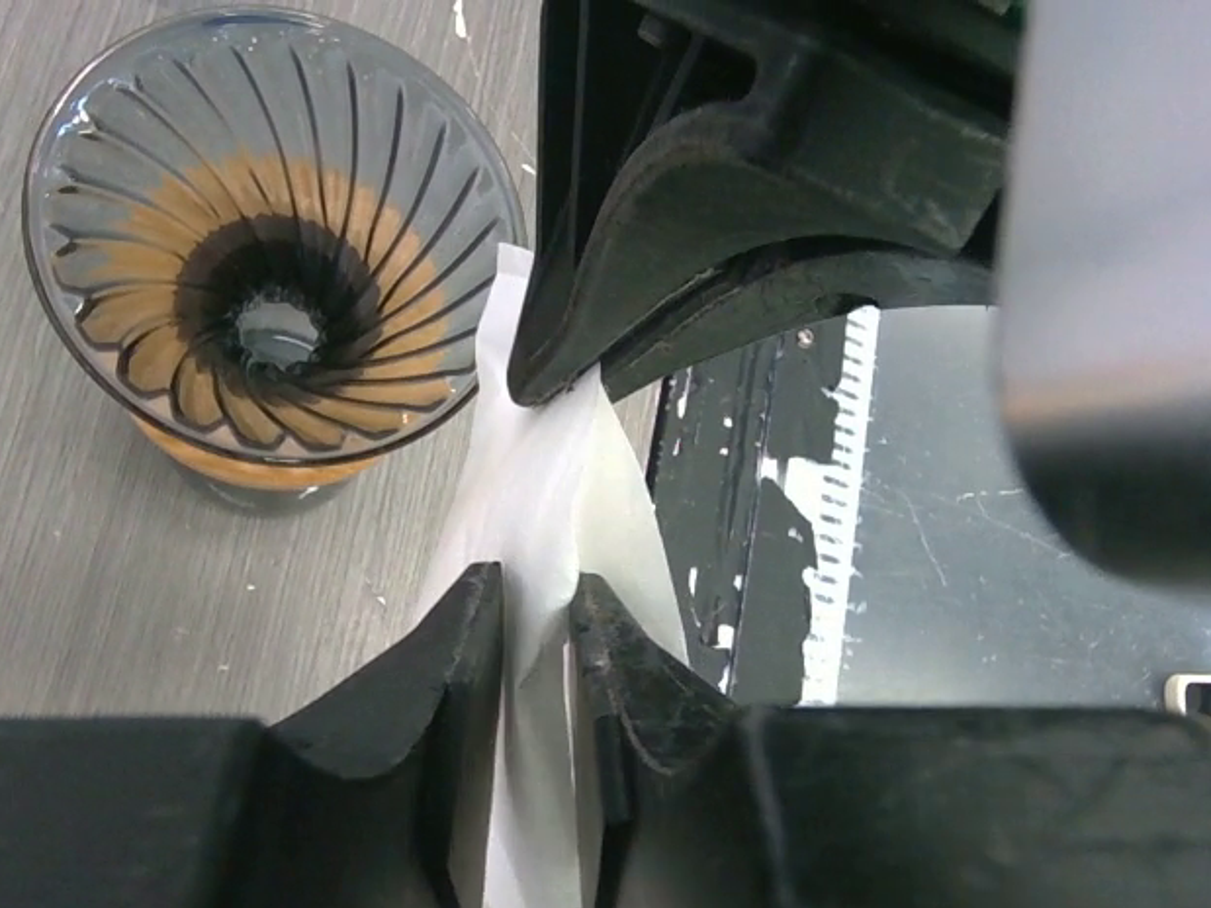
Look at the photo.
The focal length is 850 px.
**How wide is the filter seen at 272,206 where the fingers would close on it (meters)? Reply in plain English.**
0.109 meters or so.

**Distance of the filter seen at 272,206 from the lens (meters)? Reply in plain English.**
Its depth is about 0.238 meters.

